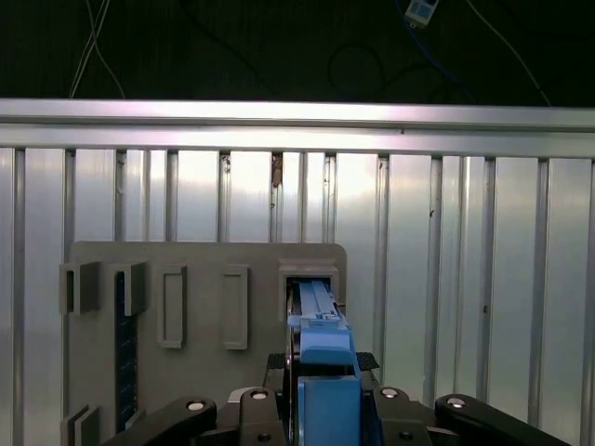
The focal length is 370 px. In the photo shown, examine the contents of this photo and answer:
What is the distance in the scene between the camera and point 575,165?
0.889ft

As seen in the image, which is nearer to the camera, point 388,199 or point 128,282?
point 128,282

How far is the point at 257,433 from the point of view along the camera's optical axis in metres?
0.089

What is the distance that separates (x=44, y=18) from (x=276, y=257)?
1.310m

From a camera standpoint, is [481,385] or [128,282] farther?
[481,385]

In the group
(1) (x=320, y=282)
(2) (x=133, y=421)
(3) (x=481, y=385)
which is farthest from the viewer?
(3) (x=481, y=385)

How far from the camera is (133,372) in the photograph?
26.9 cm

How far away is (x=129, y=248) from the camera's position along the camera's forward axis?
0.890 feet

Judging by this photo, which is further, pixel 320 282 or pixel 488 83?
pixel 488 83

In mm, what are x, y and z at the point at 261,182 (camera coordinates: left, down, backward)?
(25, -33, -278)

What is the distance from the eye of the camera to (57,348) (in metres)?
0.282

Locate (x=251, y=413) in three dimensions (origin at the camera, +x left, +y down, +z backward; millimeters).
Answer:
(12, 50, -98)

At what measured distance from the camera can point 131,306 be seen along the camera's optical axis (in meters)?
0.250

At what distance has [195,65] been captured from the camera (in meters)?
1.100

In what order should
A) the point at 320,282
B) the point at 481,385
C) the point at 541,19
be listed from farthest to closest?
the point at 541,19 → the point at 481,385 → the point at 320,282

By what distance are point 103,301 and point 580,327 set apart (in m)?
0.356

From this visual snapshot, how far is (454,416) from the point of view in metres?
0.105

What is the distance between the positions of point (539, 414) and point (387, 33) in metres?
1.086

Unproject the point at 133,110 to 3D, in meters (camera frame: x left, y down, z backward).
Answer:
(0.123, -0.089, -0.278)

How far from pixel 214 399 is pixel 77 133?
0.227 meters

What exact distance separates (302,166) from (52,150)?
19.3cm

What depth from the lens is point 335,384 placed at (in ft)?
0.397

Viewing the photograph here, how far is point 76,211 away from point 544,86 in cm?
127.9
